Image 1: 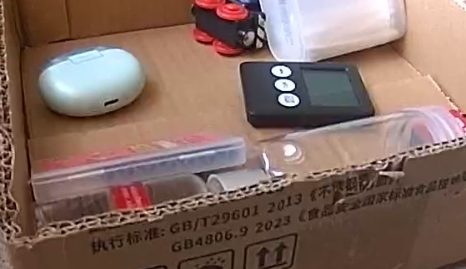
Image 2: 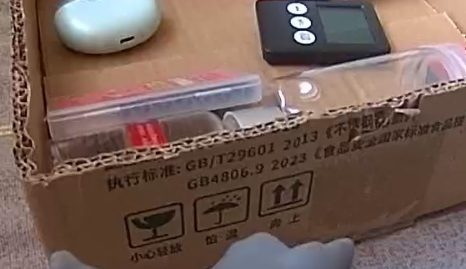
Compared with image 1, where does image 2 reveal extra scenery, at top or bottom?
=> Bottom.
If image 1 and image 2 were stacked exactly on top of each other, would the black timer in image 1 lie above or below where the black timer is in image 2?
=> Below.
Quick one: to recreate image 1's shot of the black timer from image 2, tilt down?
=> No.
